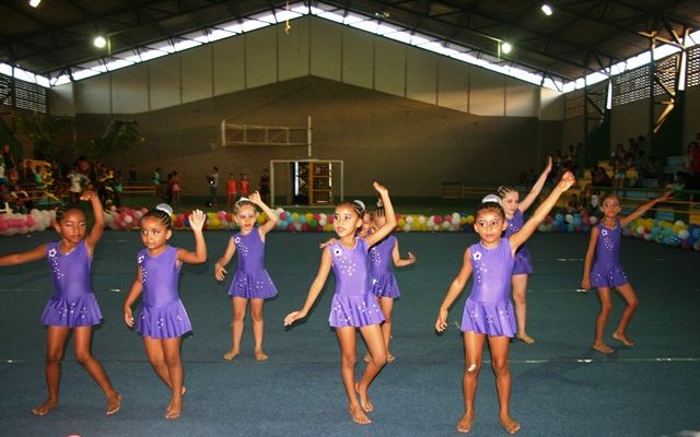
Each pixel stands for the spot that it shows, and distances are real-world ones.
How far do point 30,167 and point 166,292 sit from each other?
18.6 meters

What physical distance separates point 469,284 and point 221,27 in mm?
21305

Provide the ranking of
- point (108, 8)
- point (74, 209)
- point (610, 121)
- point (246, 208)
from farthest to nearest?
point (610, 121)
point (108, 8)
point (246, 208)
point (74, 209)

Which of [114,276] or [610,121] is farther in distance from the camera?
[610,121]

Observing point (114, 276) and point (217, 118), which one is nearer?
point (114, 276)

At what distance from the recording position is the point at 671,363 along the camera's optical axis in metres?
4.95

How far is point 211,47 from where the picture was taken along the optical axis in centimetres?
2592

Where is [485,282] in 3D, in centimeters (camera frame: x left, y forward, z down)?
(-92, 362, 44)

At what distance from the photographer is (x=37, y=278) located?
29.2ft

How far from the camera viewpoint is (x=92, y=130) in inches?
1041

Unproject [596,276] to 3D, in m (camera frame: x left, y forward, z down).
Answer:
(-2.44, 5.27, 0.58)

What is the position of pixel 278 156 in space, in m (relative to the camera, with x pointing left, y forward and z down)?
(3.60, 26.70, -3.10)

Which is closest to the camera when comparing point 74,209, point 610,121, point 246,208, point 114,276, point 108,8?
point 74,209

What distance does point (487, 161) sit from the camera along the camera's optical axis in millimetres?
27562

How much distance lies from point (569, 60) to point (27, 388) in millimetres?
23838

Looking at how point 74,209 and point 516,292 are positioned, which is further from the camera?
point 516,292

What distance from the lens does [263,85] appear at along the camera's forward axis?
26312 millimetres

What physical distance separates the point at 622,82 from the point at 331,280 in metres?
19.5

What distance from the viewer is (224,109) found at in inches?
1040

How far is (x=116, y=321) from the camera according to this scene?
6.39m

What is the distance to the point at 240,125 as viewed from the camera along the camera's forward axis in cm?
2633

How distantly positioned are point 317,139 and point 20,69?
45.1 ft

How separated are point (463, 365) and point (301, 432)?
191 cm
